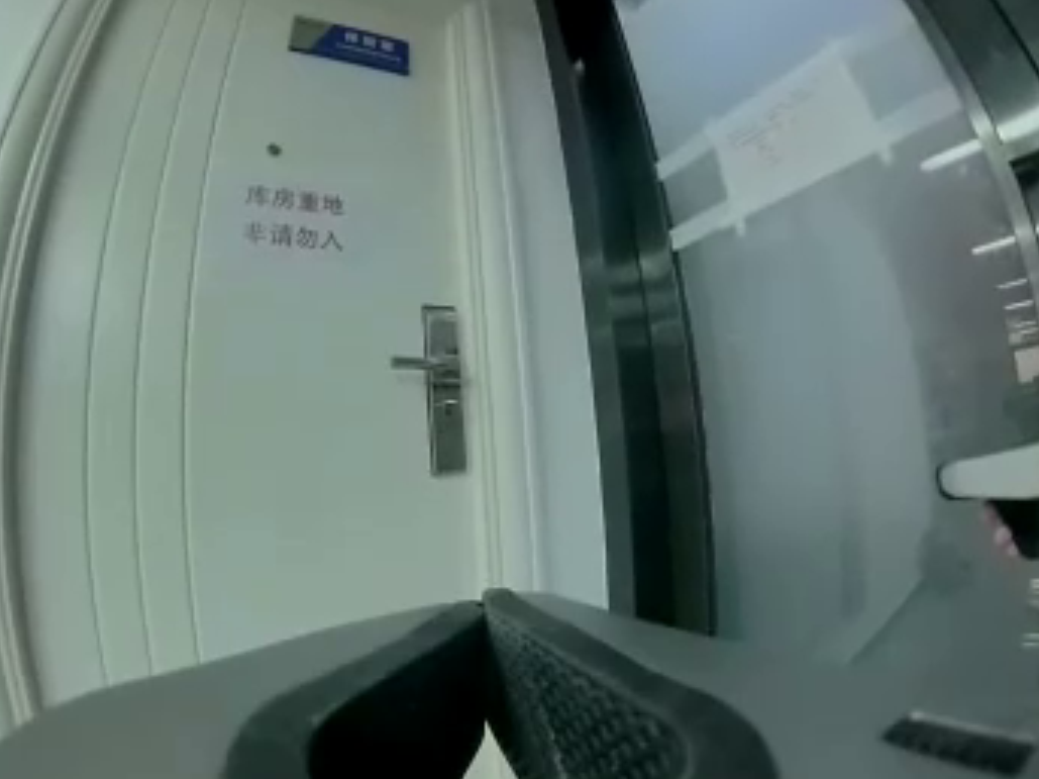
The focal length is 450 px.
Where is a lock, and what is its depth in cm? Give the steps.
Pixel: (440, 389)
Edge pixels: (424, 307), (433, 474)
Size in the image = √((433 − 424)² + (474 − 307)²) = 167 px
Real size ≈ 32.9 cm
Depth = focal length × real size / size in the image = 450 × 32.9 / 167 = 88.7 cm
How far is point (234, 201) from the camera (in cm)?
75.6
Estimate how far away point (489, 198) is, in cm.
98.6
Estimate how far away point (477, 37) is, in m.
1.082
